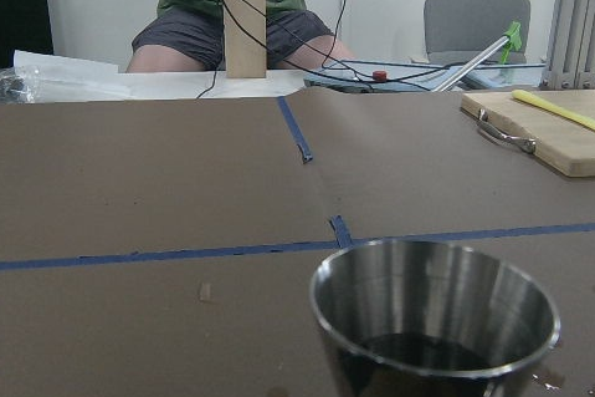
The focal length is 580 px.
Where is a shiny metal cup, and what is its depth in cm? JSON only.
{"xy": [434, 329], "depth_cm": 18.0}
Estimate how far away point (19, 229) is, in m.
0.40
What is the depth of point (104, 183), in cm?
47.1
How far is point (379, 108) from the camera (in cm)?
69.3
